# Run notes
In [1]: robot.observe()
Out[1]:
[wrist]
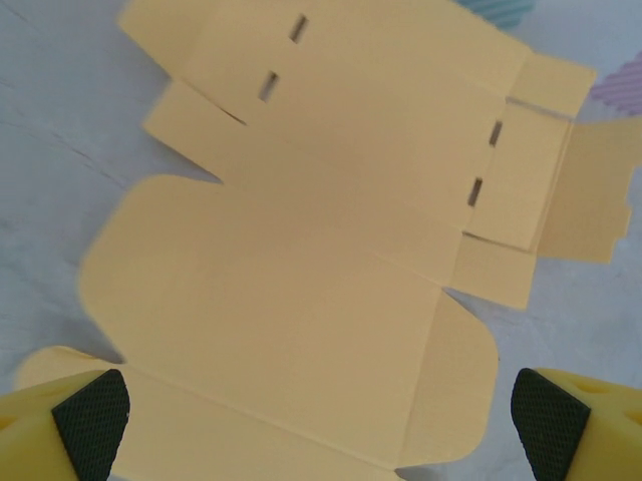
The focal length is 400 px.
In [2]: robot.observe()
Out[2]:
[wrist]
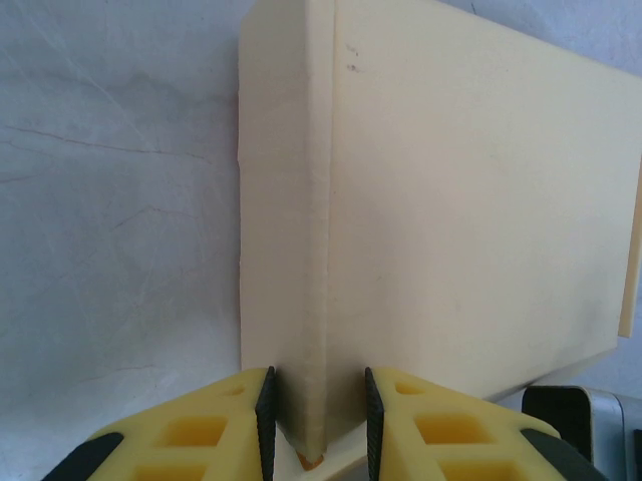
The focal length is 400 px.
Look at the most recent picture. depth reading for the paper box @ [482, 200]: 10 cm.
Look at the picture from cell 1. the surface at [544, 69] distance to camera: 29 cm.
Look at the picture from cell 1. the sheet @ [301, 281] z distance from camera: 21 cm.
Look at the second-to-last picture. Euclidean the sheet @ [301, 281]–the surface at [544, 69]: 25 cm.
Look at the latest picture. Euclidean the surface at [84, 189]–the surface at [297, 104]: 6 cm.
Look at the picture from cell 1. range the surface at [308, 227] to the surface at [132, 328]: 10 cm.
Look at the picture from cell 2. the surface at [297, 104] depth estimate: 7 cm.
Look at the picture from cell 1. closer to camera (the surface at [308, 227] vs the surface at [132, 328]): The surface at [132, 328].
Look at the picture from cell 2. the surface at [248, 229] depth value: 10 cm.
